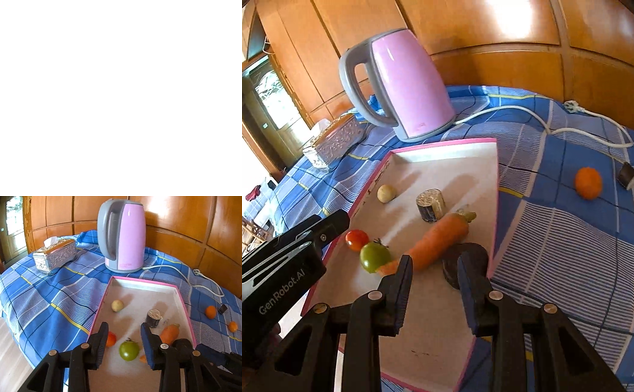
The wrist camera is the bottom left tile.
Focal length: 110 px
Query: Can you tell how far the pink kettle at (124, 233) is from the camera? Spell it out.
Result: twenty-eight centimetres
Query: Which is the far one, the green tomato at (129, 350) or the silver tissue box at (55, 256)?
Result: the silver tissue box
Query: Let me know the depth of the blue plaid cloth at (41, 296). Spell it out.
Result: twenty-six centimetres
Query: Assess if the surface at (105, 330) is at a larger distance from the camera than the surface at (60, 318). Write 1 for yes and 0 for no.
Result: 0
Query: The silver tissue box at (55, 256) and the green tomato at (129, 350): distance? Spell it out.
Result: thirty-nine centimetres
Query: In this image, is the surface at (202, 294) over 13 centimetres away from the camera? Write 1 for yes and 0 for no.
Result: 1
